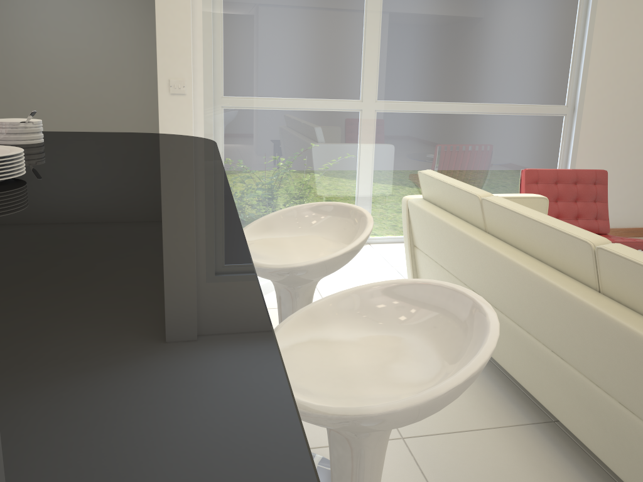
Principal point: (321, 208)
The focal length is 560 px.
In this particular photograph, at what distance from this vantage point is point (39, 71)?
7.79m

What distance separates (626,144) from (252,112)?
3566mm

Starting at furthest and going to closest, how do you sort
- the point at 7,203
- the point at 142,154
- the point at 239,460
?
1. the point at 142,154
2. the point at 7,203
3. the point at 239,460

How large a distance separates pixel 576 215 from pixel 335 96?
2.14 metres

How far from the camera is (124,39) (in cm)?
793

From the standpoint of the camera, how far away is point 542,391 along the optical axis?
2.24 m

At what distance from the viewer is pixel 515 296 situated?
7.52 ft

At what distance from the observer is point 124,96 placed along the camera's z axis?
8105 millimetres

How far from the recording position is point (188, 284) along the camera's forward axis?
550 millimetres

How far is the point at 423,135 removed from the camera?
16.2ft

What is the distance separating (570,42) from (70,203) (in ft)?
16.9

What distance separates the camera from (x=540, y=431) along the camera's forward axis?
92.6 inches

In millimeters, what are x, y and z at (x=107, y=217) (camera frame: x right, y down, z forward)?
(-308, 13, 801)

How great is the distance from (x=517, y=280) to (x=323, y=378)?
1.47 metres

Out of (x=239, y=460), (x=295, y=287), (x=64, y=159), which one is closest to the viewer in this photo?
(x=239, y=460)

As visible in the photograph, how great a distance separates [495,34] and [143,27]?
522cm

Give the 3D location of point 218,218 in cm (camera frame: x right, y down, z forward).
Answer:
(-15, 1, 82)

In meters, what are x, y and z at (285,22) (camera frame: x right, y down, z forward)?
(-0.29, -1.49, 4.46)

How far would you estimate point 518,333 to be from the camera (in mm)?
2327

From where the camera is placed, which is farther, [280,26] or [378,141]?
[378,141]

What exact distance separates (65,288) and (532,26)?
5151 millimetres

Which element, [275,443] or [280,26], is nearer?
[275,443]

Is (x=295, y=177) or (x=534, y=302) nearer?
(x=534, y=302)
